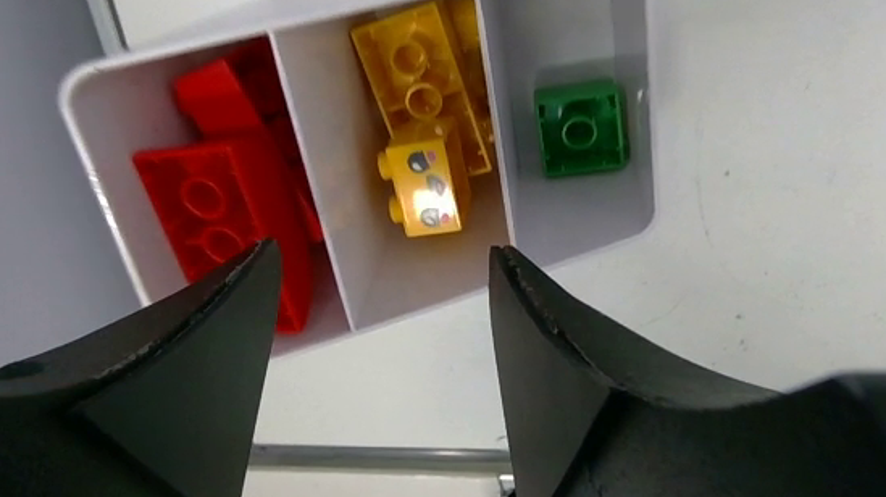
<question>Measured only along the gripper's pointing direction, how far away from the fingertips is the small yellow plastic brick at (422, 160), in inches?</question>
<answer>2.1 inches</answer>
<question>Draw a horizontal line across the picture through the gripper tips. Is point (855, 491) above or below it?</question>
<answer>below</answer>
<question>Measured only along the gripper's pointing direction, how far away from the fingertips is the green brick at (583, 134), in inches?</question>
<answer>3.7 inches</answer>
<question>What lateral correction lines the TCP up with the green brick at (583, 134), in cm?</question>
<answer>7.5 centimetres to the right</answer>
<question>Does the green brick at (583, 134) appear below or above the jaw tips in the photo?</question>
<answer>above</answer>
